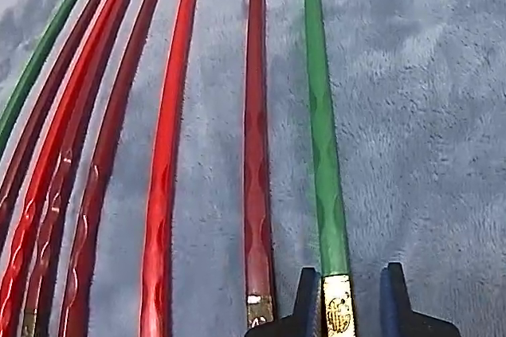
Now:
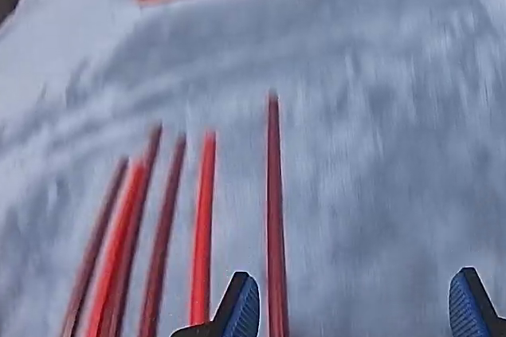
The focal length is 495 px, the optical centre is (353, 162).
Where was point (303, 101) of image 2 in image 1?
out of view
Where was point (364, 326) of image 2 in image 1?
[337, 29]
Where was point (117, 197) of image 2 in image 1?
out of view
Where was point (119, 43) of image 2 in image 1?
out of view
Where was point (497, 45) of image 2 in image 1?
out of view
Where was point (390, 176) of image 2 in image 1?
out of view
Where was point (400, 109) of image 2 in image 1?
out of view
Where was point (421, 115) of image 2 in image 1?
out of view
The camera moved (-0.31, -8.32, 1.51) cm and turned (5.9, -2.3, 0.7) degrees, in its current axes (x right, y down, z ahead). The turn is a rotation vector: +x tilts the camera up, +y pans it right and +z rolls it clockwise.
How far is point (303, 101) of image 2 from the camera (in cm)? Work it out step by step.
Match in image 1: out of view, so can't triangulate
Depth by eye ~ 22.1 cm
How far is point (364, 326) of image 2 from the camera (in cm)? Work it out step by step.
Match in image 1: (337, 29)
Lens distortion: too large to triangulate
Depth by eye ~ 15.8 cm
